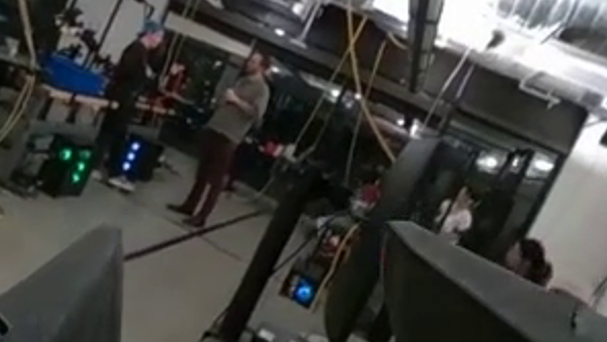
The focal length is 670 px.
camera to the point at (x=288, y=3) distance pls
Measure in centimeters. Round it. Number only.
563
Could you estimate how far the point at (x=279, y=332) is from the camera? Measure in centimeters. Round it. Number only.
135
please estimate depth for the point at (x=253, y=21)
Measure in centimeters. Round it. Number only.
563
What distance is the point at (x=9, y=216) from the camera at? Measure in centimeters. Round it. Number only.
400
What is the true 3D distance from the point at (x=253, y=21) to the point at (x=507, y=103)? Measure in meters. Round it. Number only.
2.14
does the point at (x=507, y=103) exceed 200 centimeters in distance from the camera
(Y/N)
Y
